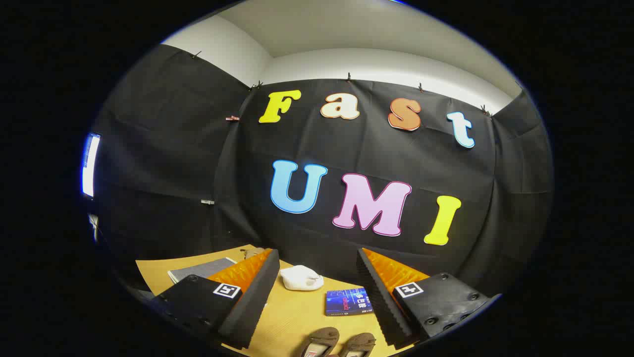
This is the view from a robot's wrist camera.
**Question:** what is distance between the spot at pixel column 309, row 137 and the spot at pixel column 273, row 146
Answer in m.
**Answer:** about 0.250 metres

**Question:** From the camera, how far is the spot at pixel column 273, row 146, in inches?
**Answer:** about 38.8 inches

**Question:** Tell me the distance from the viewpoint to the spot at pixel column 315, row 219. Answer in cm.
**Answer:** about 84.0 centimetres

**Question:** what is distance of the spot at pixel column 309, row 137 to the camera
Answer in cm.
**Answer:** about 91.1 centimetres

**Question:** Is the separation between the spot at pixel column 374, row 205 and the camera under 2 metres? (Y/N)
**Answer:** Y

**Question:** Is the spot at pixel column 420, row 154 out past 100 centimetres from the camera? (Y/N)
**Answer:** N

